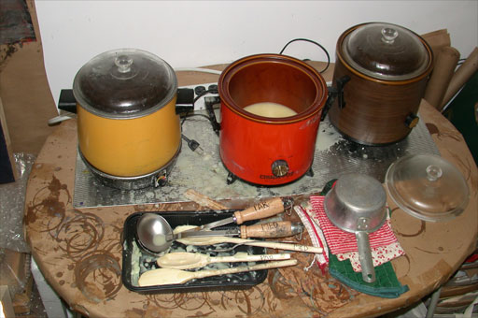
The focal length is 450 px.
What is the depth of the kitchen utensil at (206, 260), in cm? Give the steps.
Opposite edges: (156, 259), (288, 259)
Real size ≈ 28.4 cm
Size in pixels = 288 − 156 = 132 px
Depth = focal length × real size ÷ size in pixels = 450 × 28.4 ÷ 132 = 96.8 cm
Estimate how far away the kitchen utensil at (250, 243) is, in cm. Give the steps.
Opposite edges: (178, 239), (322, 248)
Real size ≈ 31.6 cm
Size in pixels = √((322 − 178)² + (248 − 239)²) = 144 px
Depth = focal length × real size ÷ size in pixels = 450 × 31.6 ÷ 144 = 98.8 cm
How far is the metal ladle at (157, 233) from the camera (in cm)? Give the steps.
Opposite edges: (154, 213), (154, 253)
Real size ≈ 8.9 cm
Size in pixels = 253 − 213 = 40 px
Depth = focal length × real size ÷ size in pixels = 450 × 8.9 ÷ 40 = 100.1 cm
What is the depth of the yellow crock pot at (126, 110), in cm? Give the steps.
Opposite edges: (126, 48), (126, 189)
Real size ≈ 30.6 cm
Size in pixels = 189 − 48 = 141 px
Depth = focal length × real size ÷ size in pixels = 450 × 30.6 ÷ 141 = 97.7 cm
